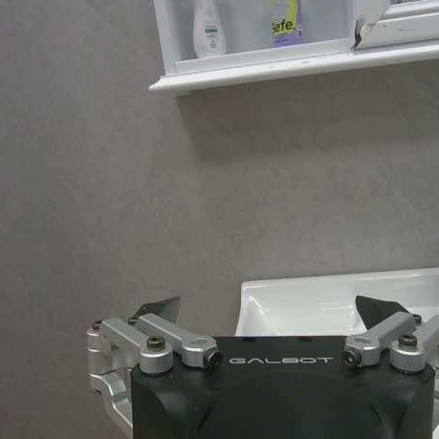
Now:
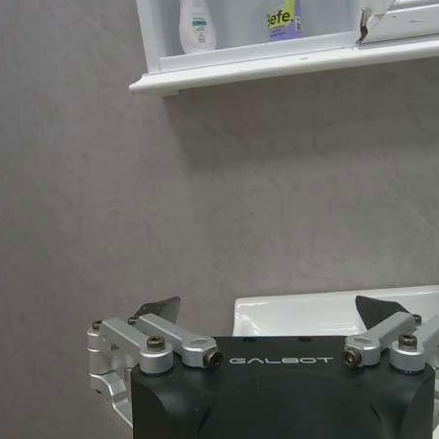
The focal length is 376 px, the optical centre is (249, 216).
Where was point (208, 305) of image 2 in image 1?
[216, 289]
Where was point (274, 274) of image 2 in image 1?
[277, 259]
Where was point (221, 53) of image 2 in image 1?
[230, 57]
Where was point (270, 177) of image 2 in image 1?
[273, 170]
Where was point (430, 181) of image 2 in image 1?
[420, 173]
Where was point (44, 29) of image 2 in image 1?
[67, 34]
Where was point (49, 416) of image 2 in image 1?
[66, 395]
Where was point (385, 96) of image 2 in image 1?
[378, 95]
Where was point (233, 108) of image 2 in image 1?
[240, 107]
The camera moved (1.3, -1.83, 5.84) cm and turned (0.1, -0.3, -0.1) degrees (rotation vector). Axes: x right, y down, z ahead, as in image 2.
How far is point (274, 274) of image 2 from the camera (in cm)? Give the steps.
In image 1: (277, 259)
Lens distortion: small
With the camera's turn undone = (277, 259) rotated by (-0.1, 0.3, 0.1) degrees = (279, 260)
Shift in y = 260 - 274 = -14 px
Pixels from centre = 260 - 216 = 44 px
Depth = (focal length * move down - pixels from centre * move ahead) / shift = (376 * (-1.83) - 44 * 5.84) / (-14) = (-688.08 - 256.96) / (-14) = -945.04 / (-14) = 67.5 cm
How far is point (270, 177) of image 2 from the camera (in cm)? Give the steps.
In image 1: (273, 170)
Lens distortion: small
With the camera's turn undone = (273, 170) rotated by (-0.1, 0.3, 0.1) degrees = (275, 171)
Shift in y = 171 - 177 = -6 px, too small to triangulate
Estimated depth ≈ 62.3 cm
